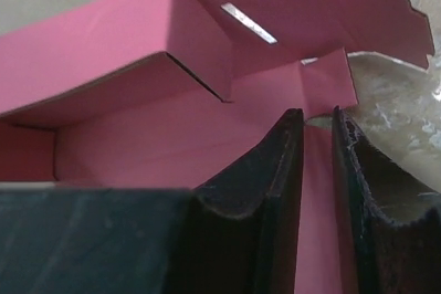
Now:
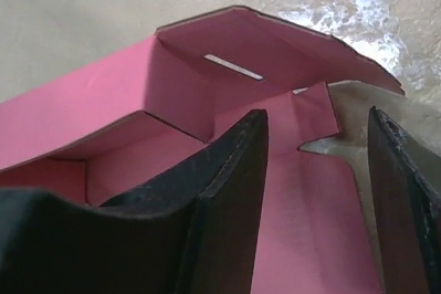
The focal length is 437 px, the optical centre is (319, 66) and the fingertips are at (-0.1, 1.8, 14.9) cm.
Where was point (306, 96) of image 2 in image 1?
[318, 66]
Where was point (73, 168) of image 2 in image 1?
[40, 139]
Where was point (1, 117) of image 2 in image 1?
out of view
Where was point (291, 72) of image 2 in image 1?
[307, 37]
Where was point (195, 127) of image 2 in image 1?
[215, 84]
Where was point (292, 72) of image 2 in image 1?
[308, 37]
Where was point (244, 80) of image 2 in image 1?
[257, 42]
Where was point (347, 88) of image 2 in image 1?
[362, 62]
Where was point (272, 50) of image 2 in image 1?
[301, 4]
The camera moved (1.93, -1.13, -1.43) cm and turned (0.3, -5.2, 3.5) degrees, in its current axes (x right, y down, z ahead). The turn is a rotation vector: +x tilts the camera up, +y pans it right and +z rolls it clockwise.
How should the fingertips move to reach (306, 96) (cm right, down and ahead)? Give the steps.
Same point in image 1: (318, 66)
Lens distortion: small
With the camera's turn undone = (318, 66) rotated by (-0.3, 5.2, -3.5) degrees = (358, 67)
Parallax in x = 358 - 306 = 52 px
Pixels from centre = 358 - 319 = 39 px
Depth = (focal length * move right - pixels from centre * move ahead) / parallax = (437 * 1.93 - 39 * (-1.43)) / 52 = (843.41 - (-55.77)) / 52 = 899.18 / 52 = 17.3 cm
Right of the camera = (x - centre x) * depth / focal length = (306 - 319) * 17.3 / 437 = -0.5 cm
Down from the camera = (y - centre y) * depth / focal length = (96 - 66) * 17.3 / 437 = 1.2 cm
Offset = (right, down, depth) - fingertips = (-0.5, 1.2, 17.3) - (-0.1, 1.8, 14.9) = (-0.4, -0.6, 2.4) cm
Would the fingertips close on that exact spot? no
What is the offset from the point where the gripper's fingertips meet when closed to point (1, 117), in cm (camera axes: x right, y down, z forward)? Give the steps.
Same point in image 1: out of view, so can't triangulate
Depth ~ 13.4 cm
Right of the camera ~ -9.9 cm
Down from the camera ~ 1.6 cm
Offset = (right, down, depth) - fingertips = (-9.9, 1.6, 13.4) - (-0.1, 1.8, 14.9) = (-9.8, -0.2, -1.5) cm
Would the fingertips close on that exact spot? no
